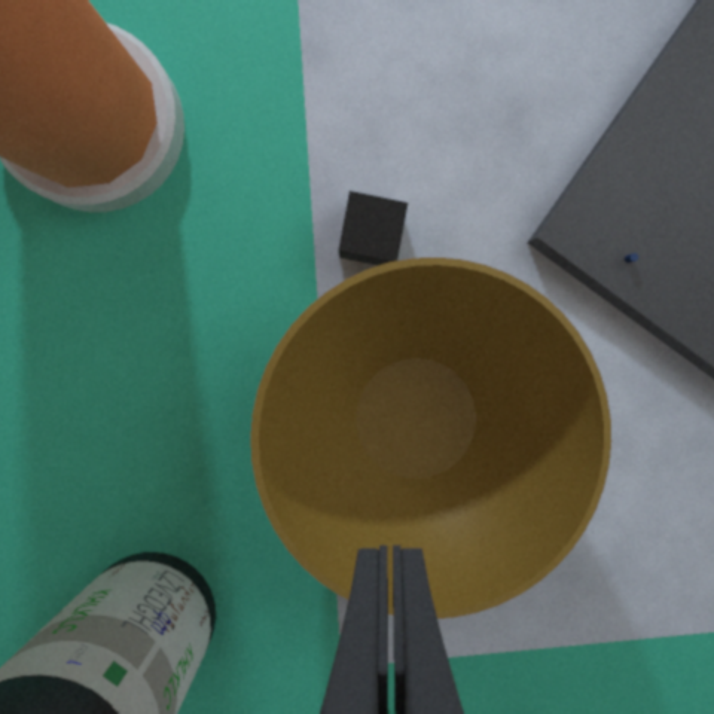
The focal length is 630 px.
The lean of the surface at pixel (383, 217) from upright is 90°.
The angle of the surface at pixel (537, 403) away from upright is 34°.
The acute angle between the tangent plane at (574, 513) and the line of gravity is 9°.
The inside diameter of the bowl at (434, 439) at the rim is 0.144 m.
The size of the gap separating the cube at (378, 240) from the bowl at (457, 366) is 0.020 m.
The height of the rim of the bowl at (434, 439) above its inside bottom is 0.071 m.
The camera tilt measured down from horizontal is 88°.
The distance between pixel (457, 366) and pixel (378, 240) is 0.078 m.
